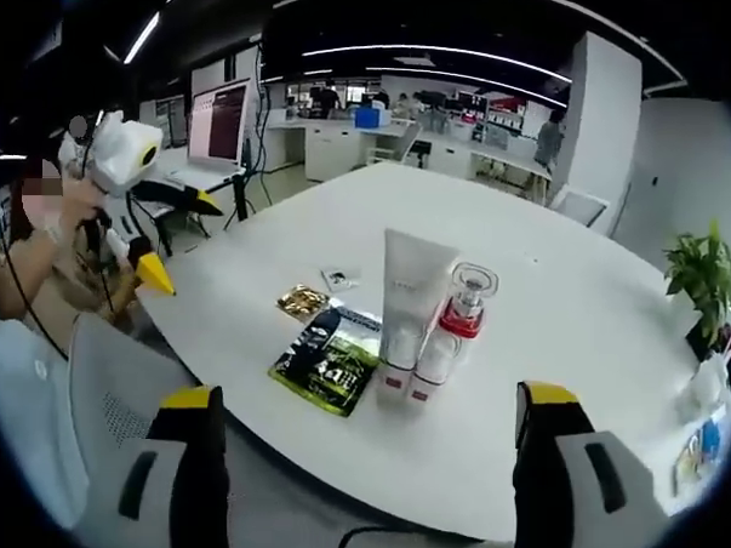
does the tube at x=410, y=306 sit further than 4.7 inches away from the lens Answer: yes
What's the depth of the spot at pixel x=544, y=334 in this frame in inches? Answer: 13.7 inches
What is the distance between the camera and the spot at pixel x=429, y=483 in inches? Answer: 7.4 inches
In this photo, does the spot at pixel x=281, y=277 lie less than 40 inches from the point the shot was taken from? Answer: yes
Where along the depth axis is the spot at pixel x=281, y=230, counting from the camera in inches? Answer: 22.4 inches
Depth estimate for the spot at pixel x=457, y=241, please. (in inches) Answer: 22.6 inches
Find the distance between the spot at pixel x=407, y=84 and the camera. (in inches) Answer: 161.6 inches
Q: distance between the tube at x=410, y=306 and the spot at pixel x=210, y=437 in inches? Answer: 7.2 inches
